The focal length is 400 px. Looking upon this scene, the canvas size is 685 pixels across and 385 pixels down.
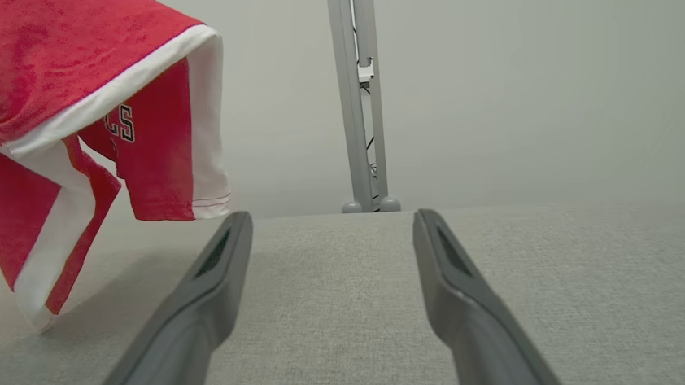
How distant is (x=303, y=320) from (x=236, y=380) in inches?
2.53

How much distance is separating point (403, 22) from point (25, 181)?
1.789ft

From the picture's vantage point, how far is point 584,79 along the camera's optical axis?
635 mm

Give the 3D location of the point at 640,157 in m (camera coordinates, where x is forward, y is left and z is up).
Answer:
(0.684, -0.497, 0.058)

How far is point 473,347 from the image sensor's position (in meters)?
0.076

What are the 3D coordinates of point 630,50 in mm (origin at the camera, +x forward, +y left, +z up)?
(605, -436, 214)

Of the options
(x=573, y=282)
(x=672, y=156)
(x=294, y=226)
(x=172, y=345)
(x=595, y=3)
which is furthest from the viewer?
(x=672, y=156)

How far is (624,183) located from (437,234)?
2.513 ft

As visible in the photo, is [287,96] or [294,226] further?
[287,96]

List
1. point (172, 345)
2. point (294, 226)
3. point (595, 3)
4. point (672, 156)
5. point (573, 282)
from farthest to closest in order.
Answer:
point (672, 156)
point (595, 3)
point (294, 226)
point (573, 282)
point (172, 345)

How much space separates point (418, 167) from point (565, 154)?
246 mm

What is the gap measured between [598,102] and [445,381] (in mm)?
581

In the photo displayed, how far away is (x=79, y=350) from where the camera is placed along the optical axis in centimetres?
31.4

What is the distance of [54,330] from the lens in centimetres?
34.0

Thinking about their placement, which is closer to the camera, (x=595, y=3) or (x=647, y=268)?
(x=647, y=268)

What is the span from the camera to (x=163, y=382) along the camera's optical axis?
66 millimetres

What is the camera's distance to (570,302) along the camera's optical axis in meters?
0.312

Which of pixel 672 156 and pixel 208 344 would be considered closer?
pixel 208 344

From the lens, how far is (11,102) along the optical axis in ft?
0.682

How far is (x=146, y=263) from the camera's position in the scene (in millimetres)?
425

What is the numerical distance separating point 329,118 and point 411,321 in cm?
46.3

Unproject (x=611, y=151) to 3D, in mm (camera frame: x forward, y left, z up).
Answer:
(686, -449, 68)

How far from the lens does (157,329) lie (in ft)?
0.240
